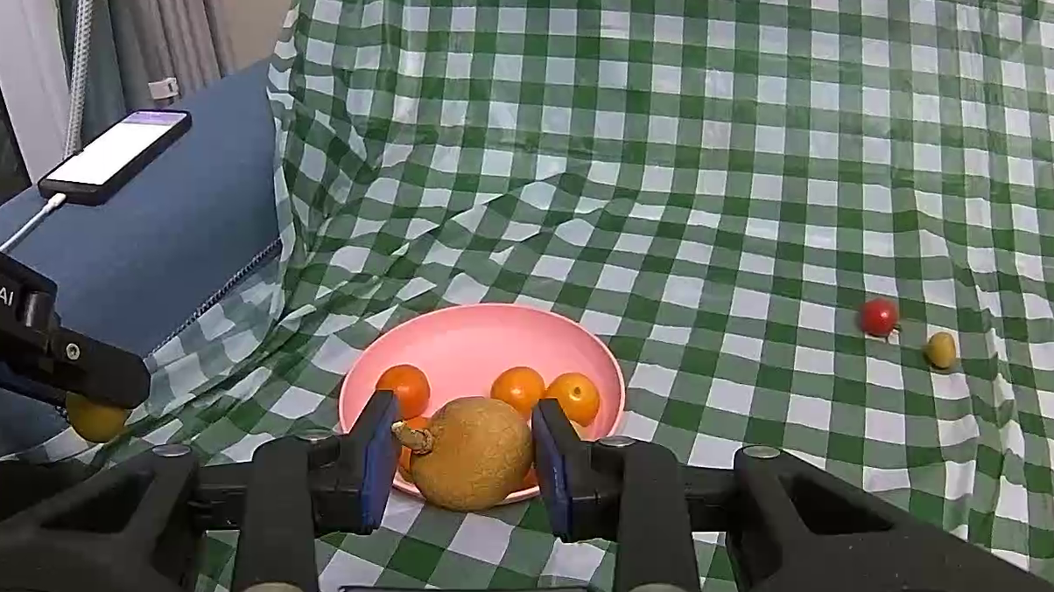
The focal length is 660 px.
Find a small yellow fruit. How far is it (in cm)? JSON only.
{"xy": [97, 422], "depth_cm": 18.4}
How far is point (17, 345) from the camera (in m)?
0.13
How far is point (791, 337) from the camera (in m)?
0.48
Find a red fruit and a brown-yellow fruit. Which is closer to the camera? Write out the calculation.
Red fruit: pixel (880, 312), depth ≈ 45.9 cm
Brown-yellow fruit: pixel (476, 463), depth ≈ 12.5 cm
Comparison: 12.5 < 45.9
Answer: brown-yellow fruit
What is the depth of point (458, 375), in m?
0.48
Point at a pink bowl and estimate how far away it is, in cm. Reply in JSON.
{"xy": [462, 348], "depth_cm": 50.6}
